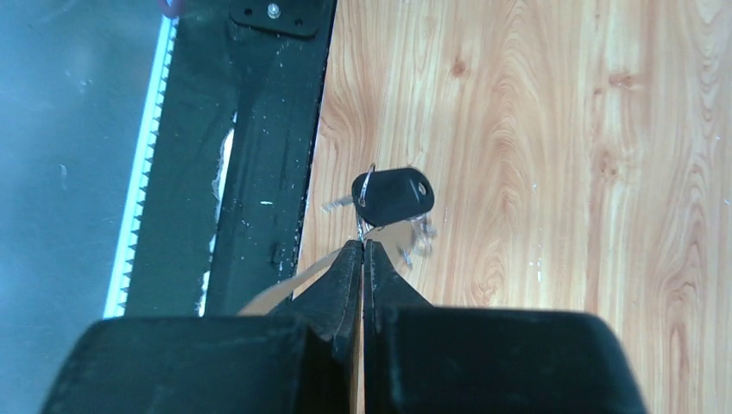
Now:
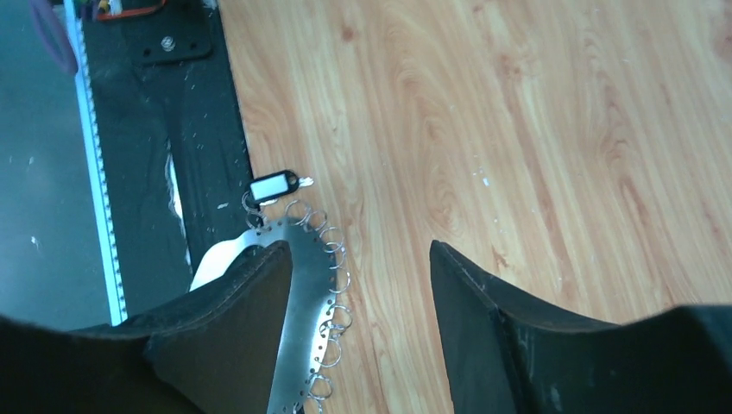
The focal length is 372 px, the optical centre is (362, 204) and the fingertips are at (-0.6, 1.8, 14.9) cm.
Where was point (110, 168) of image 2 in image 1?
[166, 120]
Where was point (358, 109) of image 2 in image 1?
[440, 153]
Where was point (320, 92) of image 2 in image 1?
[409, 120]
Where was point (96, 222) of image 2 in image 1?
[130, 172]
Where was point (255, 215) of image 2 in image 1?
[297, 225]
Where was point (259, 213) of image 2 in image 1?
[301, 225]
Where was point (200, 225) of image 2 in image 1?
[236, 215]
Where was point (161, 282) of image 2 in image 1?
[176, 262]
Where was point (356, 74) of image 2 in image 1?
[451, 115]
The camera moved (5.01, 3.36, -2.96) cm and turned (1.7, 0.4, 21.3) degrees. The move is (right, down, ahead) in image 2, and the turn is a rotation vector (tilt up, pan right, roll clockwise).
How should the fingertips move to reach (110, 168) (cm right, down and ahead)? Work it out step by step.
In image 1: (166, 120)
Lens distortion: small
Without the rotation = (166, 120) rotated by (-1.7, -0.4, -21.3) degrees = (148, 208)
Disparity in y = 208 - 168 = 40 px
Pixels from centre = 208 - 204 = 4 px
Depth = (focal length × move down - pixels from centre × move ahead) / disparity = (372 × 3.36 - 4 × (-2.96)) / 40 = (1249.92 - (-11.84)) / 40 = 1261.76 / 40 = 31.5 cm
Right of the camera ≈ -21.6 cm
Down from the camera ≈ -3.1 cm
From the fingertips = (right, down, depth) - fingertips = (-21.6, -3.1, 31.5) - (-0.6, 1.8, 14.9) = (-21.0, -4.9, 16.6) cm
Between the fingers? no
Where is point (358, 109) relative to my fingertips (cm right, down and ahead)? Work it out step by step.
In image 1: (440, 153)
Lens distortion: small
Without the rotation = (440, 153) rotated by (-1.7, -0.4, -21.3) degrees = (415, 140)
Disparity in x = 415 - 358 = 57 px
Pixels from centre = 415 - 362 = 53 px
Depth = (focal length × move right - pixels from centre × move ahead) / disparity = (372 × 5.01 - 53 × (-2.96)) / 57 = (1863.72 - (-156.88)) / 57 = 2020.6 / 57 = 35.4 cm
Right of the camera = (x - centre x) × depth / focal length = (358 - 362) × 35.4 / 372 = -0.4 cm
Down from the camera = (y - centre y) × depth / focal length = (109 - 204) × 35.4 / 372 = -9.0 cm
From the fingertips = (right, down, depth) - fingertips = (-0.4, -9.0, 35.4) - (-0.6, 1.8, 14.9) = (0.2, -10.8, 20.5) cm
Between the fingers? no
